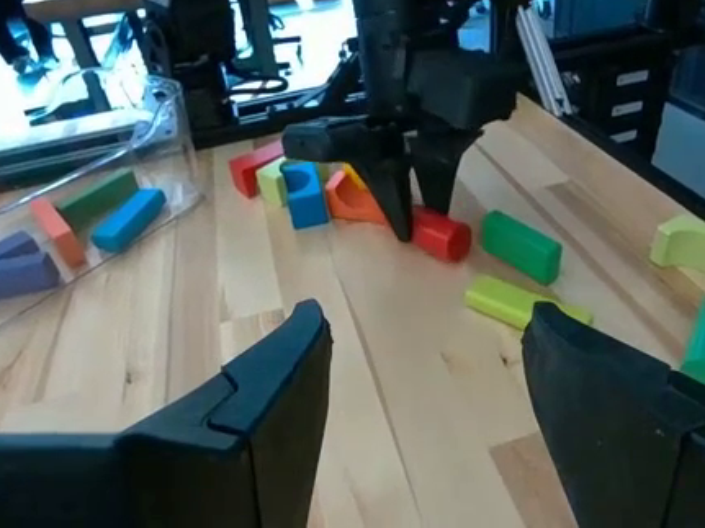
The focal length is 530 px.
Q1. distance camera the orange bar located at (53, 224)
[1] 73 inches
[2] 35 inches
[3] 154 inches
[4] 16 inches
A1. 4

Q2. In order to align with the orange bar located at (53, 224), should the arm translate left or right?
[1] left
[2] right
A2. 1

Q3. is the small blue block located at (130, 219) left of the jaws
[1] No
[2] Yes
A3. 2

Q4. Looking down the gripper's axis, how far ahead of the tips is the light green block located at (692, 244)?
[1] 9 inches
[2] 19 inches
[3] 4 inches
[4] 41 inches
A4. 1

Q5. Lateral shift needed to align the end effector with the light green block located at (692, 244)?
[1] right 8 inches
[2] left 8 inches
A5. 1

